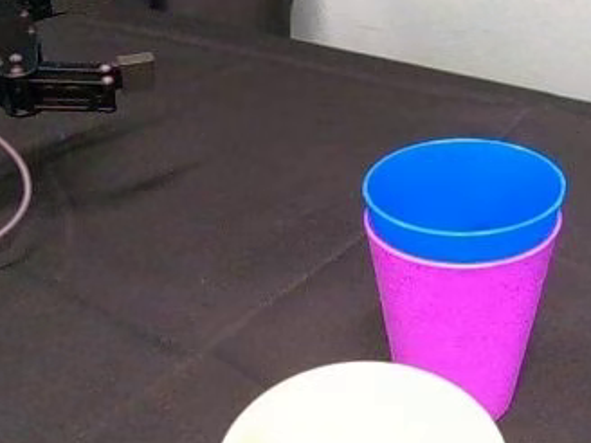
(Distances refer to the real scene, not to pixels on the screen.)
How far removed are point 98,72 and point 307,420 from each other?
25.2 centimetres

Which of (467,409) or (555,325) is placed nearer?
(467,409)

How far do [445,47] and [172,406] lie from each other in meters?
0.72

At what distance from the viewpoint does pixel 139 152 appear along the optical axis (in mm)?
502

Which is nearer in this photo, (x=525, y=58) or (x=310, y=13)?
(x=525, y=58)

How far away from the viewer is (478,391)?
0.789 feet

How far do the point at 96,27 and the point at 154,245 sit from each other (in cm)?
46.8

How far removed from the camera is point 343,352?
11.88 inches

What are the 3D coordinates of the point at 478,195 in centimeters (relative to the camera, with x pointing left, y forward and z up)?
(-6.7, 25.9, 0.9)

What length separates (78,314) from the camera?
345 millimetres

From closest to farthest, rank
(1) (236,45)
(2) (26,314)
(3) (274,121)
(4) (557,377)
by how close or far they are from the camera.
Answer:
1. (4) (557,377)
2. (2) (26,314)
3. (3) (274,121)
4. (1) (236,45)

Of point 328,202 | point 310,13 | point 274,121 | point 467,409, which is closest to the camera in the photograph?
point 467,409

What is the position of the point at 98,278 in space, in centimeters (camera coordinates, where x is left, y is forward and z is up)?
(10.2, 37.2, -3.0)

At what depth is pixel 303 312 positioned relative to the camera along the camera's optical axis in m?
0.33

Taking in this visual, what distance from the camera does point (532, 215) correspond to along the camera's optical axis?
241 millimetres

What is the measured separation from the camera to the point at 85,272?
0.38 m

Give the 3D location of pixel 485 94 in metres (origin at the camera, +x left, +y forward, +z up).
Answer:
(-0.139, 0.524, 0.092)

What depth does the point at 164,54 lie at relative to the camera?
2.237ft

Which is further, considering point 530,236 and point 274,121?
point 274,121

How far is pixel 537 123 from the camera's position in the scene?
47.5 cm

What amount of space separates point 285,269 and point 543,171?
0.16 m

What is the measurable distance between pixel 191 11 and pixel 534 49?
42.9 centimetres

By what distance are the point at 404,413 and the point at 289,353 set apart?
0.436 ft
